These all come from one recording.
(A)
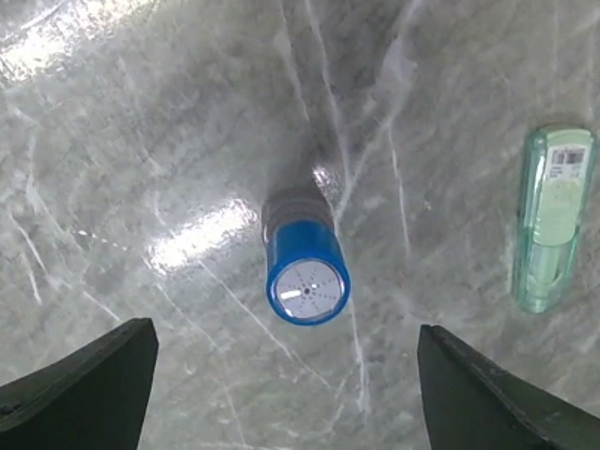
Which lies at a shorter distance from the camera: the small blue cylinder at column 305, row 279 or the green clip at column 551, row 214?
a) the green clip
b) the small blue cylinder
b

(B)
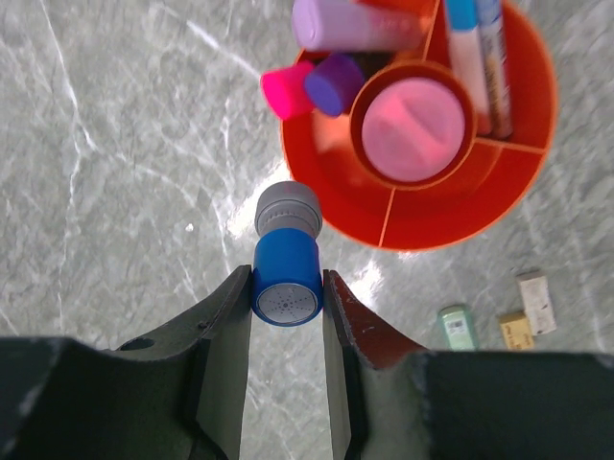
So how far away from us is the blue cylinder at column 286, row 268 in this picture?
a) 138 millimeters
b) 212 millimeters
a

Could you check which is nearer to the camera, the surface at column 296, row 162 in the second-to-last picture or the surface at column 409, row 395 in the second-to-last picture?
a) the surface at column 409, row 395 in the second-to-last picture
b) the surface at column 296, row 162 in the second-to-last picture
b

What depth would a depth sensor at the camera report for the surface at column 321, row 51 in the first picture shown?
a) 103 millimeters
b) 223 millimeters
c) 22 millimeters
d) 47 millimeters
b

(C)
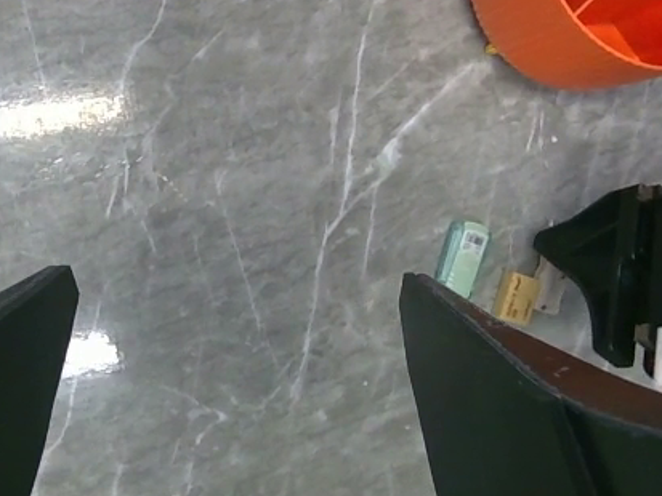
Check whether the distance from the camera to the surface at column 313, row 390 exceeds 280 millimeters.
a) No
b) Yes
b

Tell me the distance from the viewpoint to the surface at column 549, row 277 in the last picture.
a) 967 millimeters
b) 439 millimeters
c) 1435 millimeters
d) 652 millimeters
b

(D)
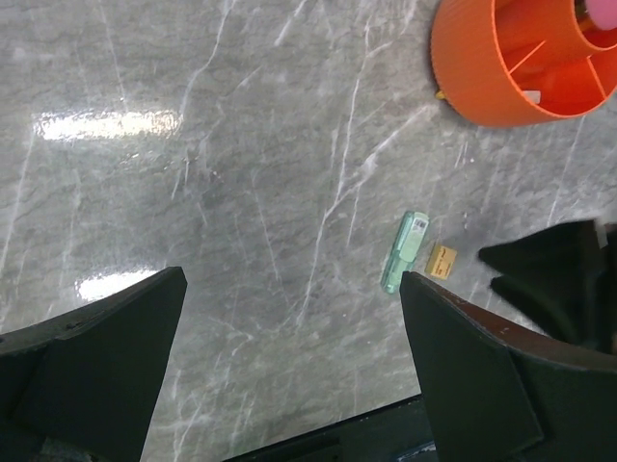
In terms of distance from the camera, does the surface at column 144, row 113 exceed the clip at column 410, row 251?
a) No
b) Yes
a

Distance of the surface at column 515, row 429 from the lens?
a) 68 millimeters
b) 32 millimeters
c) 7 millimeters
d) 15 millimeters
a

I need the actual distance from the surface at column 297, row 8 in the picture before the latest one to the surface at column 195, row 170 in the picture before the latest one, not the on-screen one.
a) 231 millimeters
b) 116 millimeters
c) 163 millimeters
b

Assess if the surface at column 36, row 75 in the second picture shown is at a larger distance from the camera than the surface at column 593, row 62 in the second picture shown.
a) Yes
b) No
a

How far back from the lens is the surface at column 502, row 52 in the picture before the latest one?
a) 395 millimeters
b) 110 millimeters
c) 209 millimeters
a

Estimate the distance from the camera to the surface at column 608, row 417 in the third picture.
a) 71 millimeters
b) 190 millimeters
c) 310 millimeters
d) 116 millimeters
a

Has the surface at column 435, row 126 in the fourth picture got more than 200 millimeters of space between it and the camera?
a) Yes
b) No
a

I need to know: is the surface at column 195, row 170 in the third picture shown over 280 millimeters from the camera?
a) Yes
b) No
a

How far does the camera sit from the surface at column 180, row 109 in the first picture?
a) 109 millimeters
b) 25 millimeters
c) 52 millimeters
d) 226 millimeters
d

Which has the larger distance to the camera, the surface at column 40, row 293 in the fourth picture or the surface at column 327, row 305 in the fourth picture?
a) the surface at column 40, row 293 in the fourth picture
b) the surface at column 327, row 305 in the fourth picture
b

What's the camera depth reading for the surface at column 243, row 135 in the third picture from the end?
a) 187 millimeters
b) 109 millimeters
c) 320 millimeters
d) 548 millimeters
c

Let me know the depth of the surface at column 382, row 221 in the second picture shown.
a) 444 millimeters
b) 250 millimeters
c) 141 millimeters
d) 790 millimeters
b

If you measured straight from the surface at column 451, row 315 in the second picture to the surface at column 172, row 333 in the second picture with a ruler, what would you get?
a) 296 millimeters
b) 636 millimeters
a

